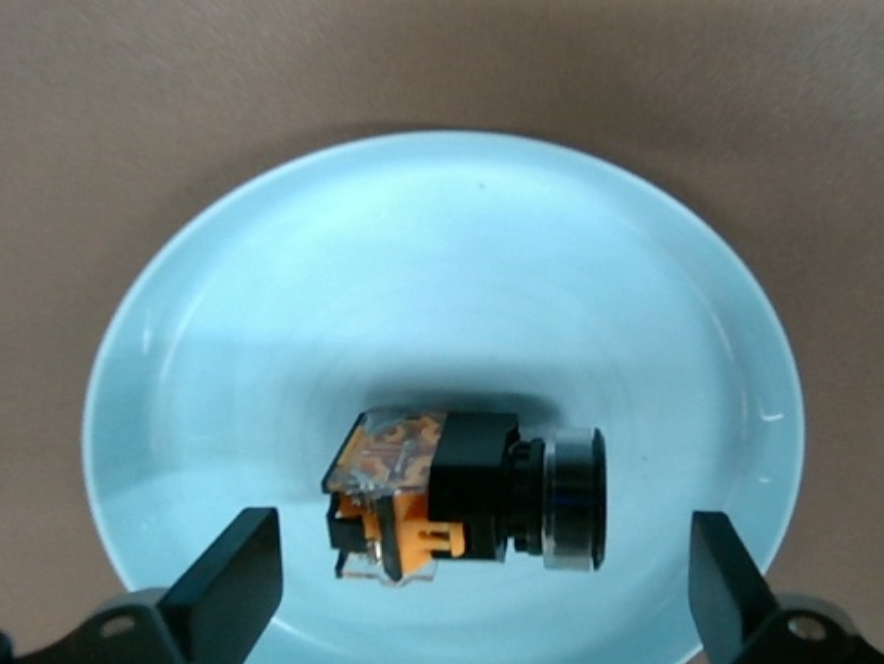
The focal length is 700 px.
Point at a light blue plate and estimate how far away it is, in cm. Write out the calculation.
Position in the image: (429, 268)
Opposite edges: (85, 420), (802, 420)
Size in the image = 802 - 85 = 717 px
Actual size ≈ 18.0 cm
Distance from the camera = focal length · actual size / size in the image = 700 · 18.0 / 717 = 17.6 cm
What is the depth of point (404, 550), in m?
0.164
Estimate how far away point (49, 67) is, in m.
0.157
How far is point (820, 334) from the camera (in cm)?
19.8
